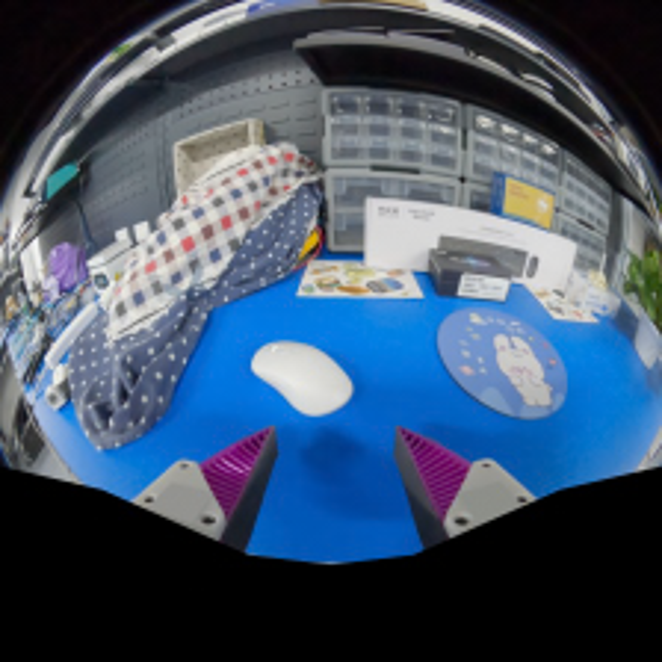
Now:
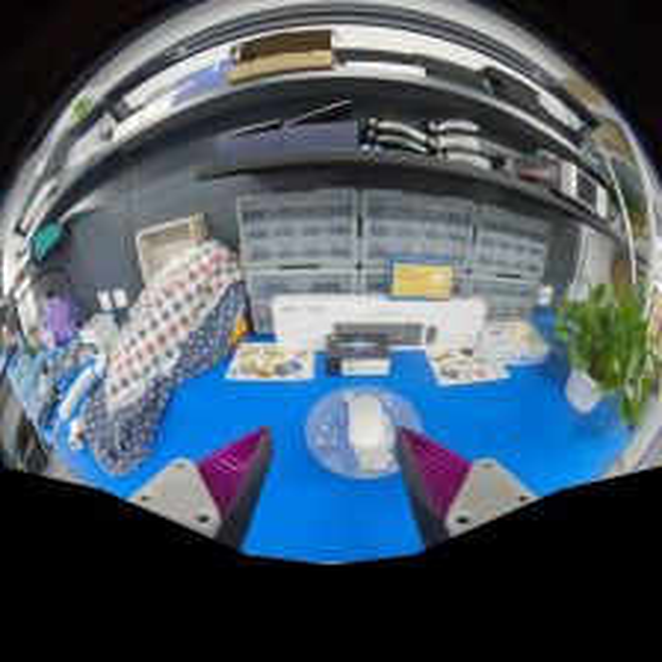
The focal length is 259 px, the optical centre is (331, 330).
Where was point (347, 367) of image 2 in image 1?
[465, 286]
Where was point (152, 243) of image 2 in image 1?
[191, 158]
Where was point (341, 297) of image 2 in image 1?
[447, 206]
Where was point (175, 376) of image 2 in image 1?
[219, 292]
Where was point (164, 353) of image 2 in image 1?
[208, 253]
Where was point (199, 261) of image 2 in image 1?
[265, 153]
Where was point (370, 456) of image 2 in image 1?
[530, 389]
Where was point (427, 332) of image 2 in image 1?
[529, 262]
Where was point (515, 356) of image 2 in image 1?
[599, 302]
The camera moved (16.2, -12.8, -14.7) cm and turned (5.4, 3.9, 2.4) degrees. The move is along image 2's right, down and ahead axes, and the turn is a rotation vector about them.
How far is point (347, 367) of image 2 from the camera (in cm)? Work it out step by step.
In image 1: (465, 286)
Lens distortion: too large to triangulate
Depth ~ 56.2 cm
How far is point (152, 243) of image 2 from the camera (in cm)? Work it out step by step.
In image 1: (191, 158)
Lens distortion: too large to triangulate
Depth ~ 70.3 cm
